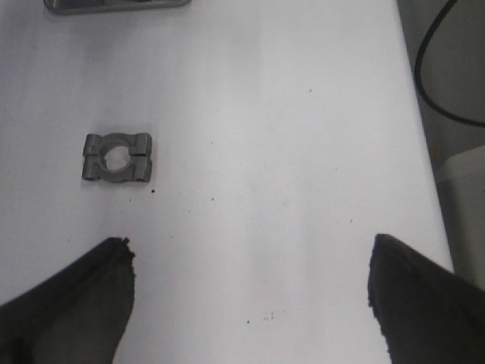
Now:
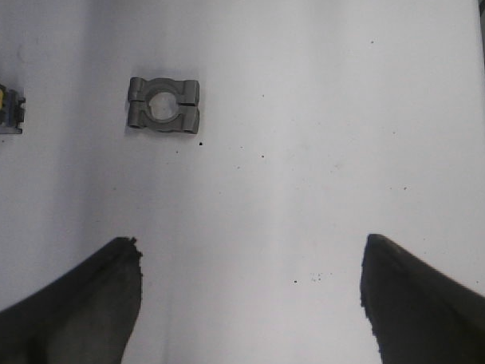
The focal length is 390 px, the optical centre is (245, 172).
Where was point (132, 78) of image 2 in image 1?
[88, 135]
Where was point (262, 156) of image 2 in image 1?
[212, 199]
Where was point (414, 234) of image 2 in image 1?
[363, 266]
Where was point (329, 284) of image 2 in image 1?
[282, 324]
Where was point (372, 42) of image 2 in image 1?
[310, 89]
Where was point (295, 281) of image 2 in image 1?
[248, 321]
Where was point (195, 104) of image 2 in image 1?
[147, 155]
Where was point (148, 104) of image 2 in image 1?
[103, 157]
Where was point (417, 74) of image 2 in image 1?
[354, 114]
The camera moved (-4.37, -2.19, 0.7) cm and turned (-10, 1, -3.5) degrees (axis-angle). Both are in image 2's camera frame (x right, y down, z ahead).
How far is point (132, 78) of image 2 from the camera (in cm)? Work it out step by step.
Same point in image 1: (88, 135)
Lens distortion: small
Corrected for the turn = (88, 135) rotated by (10, -1, 3.5) degrees = (79, 54)
Disparity in x = 79 - 132 = -53 px
Pixels from centre = 79 - 245 = -166 px
Depth = (focal length * move right - pixels from centre * move ahead) / disparity = (390 * (-4.37) - (-166) * 0.7) / (-53) = (-1704.3 - (-116.2)) / (-53) = -1588.1 / (-53) = 30.0 cm
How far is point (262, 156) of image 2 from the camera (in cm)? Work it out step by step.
Same point in image 1: (212, 199)
Lens distortion: small
Corrected for the turn = (212, 199) rotated by (10, -1, 3.5) degrees = (205, 128)
Disparity in x = 205 - 262 = -57 px
Pixels from centre = 205 - 245 = -40 px
Depth = (focal length * move right - pixels from centre * move ahead) / disparity = (390 * (-4.37) - (-40) * 0.7) / (-57) = (-1704.3 - (-28)) / (-57) = -1676.3 / (-57) = 29.4 cm
